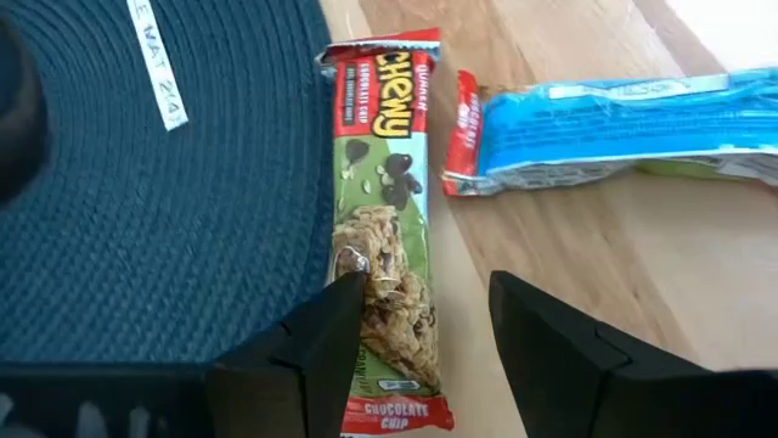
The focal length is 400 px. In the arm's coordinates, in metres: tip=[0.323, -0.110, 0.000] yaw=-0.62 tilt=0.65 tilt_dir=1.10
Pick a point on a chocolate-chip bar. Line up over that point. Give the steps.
Chocolate-chip bar: pixel (383, 231)
Where the gripper would land: (428, 291)
Offset right in the image ≈ -0.012 m
Offset up in the image ≈ 0.016 m
Image right, in the arm's axes = (cos(yaw), sin(yaw)) = (cos(-0.62), sin(-0.62)) = (0.814, -0.581)
Image up, in the arm's axes = (-sin(yaw), cos(yaw)) = (0.581, 0.814)
Move = offset right × image right + offset up × image up = -0.012 × (0.814, -0.581) + 0.016 × (0.581, 0.814) = (0.000, 0.020) m
Goal = tip + move = (0.323, -0.110) + (0.000, 0.020) = (0.323, -0.090) m
Distance to move = √(0.000² + 0.020²) = 0.02000 m
Lined up before moving (within 0.02 m)? 0.02000 ≥ 0.02, so no
